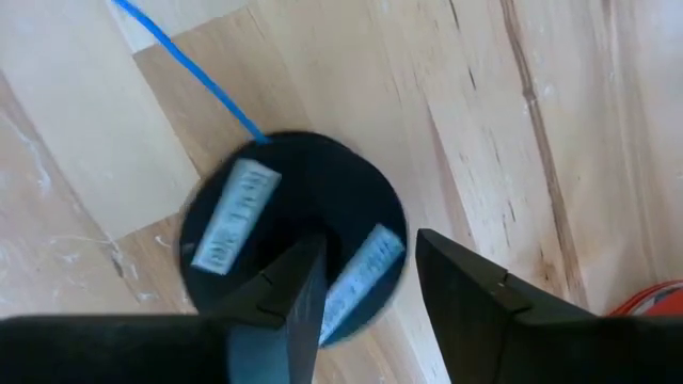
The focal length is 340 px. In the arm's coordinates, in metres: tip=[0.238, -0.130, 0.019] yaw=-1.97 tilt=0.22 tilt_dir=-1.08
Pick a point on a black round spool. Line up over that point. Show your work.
Black round spool: pixel (335, 197)
Going straight down, the gripper lands at: (370, 242)
Gap right in the picture ≈ -0.011 m
Gap up in the picture ≈ 0.016 m
Picture right, in the arm's axes = (cos(yaw), sin(yaw)) = (cos(-1.97), sin(-1.97)) = (-0.389, -0.921)
Picture up, in the arm's axes = (-sin(yaw), cos(yaw)) = (0.921, -0.389)
Move = gap right × picture right + gap up × picture up = -0.011 × (-0.389, -0.921) + 0.016 × (0.921, -0.389) = (0.019, 0.004) m
Target = tip + move = (0.238, -0.130) + (0.019, 0.004) = (0.257, -0.126) m
Length of the move = √(0.019² + 0.004²) = 0.019 m
Lined up already (within 0.02 m)? 0.019 < 0.02, so yes
